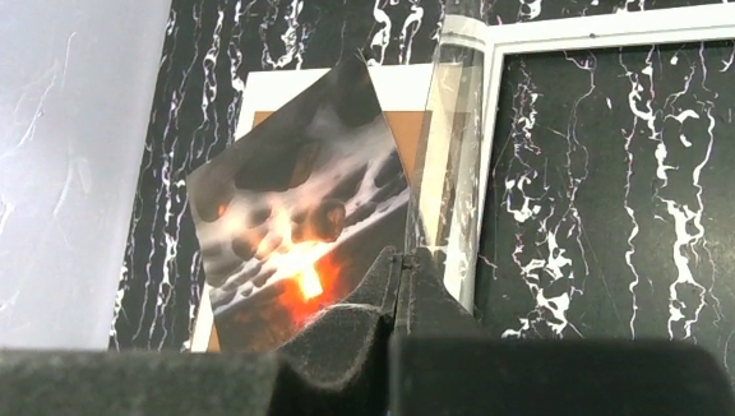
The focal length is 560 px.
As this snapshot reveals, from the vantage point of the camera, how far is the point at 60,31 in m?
0.746

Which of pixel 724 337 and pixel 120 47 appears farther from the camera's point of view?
pixel 120 47

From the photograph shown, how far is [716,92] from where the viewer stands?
0.392 meters

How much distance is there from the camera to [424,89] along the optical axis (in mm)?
551

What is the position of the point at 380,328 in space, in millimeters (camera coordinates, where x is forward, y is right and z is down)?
(90, 2, 19)

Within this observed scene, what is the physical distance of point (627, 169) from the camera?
1.391ft

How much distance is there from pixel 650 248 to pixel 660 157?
0.072 metres

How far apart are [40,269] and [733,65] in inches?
31.11

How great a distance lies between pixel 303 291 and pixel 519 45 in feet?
1.087

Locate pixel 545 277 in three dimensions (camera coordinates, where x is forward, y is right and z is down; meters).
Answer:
(0.450, 0.149, 0.058)

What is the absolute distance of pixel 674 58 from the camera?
415 millimetres

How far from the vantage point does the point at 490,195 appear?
0.492 meters

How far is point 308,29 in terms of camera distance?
26.24 inches

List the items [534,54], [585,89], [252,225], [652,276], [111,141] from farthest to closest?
[111,141] > [252,225] > [534,54] > [585,89] > [652,276]

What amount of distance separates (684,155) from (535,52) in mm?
161

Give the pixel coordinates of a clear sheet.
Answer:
(458, 75)

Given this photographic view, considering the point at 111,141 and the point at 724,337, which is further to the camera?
the point at 111,141

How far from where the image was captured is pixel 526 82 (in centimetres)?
48.8
